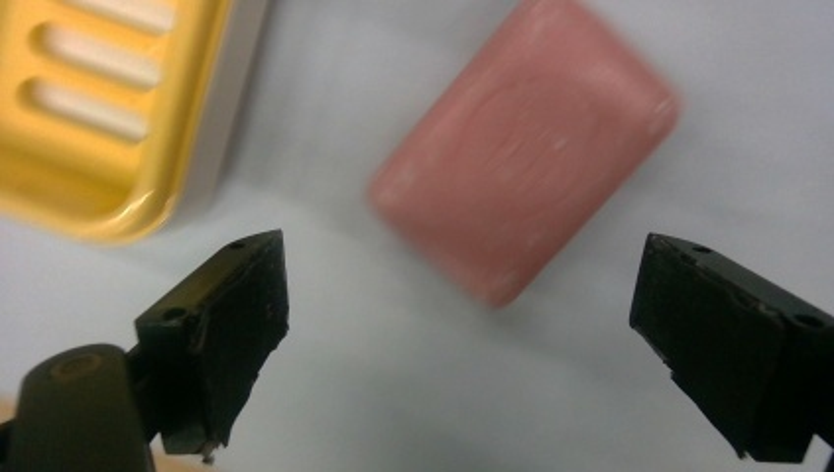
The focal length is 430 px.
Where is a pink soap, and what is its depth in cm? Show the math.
Pixel: (524, 148)
Edges: (427, 256), (620, 39)
Size in the image = sqrt((620 - 427)^2 + (256 - 39)^2) = 290 px
Physical size: about 7.4 cm
Distance from the camera = focal length * physical size / size in the image = 430 * 7.4 / 290 = 11.0 cm
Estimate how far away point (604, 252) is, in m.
0.14
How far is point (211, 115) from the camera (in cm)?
11.6
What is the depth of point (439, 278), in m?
0.15
